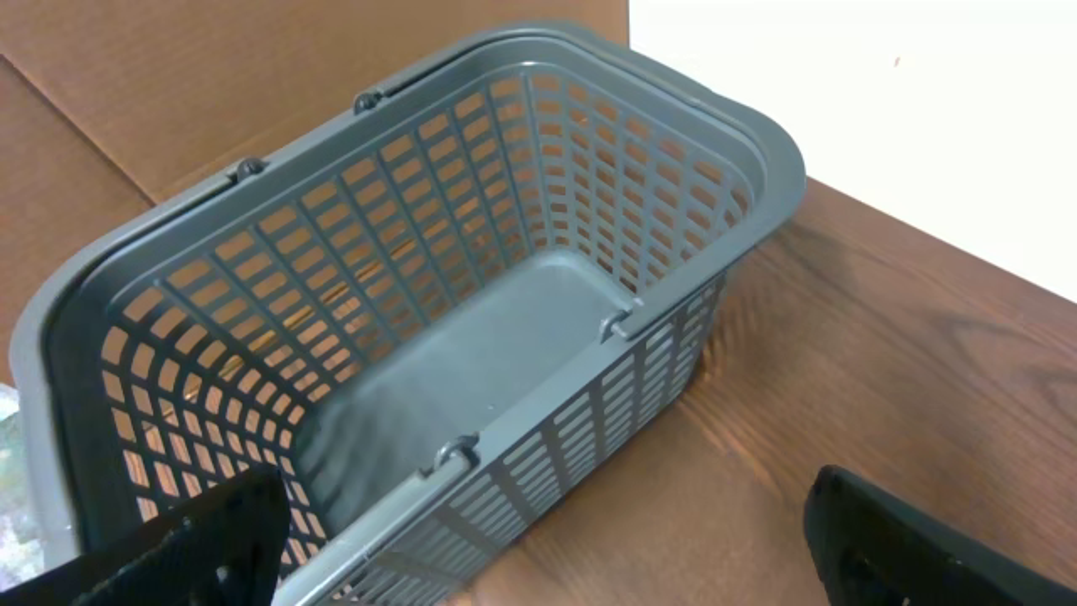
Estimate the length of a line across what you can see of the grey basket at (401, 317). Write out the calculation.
Actual span ≈ 42.0 cm
Edges: (45, 543), (784, 134)
Apparent span = √((784 − 45)² + (543 − 134)²) = 845 px
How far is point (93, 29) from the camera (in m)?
0.415
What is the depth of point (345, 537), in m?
0.230
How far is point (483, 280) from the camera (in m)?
0.599
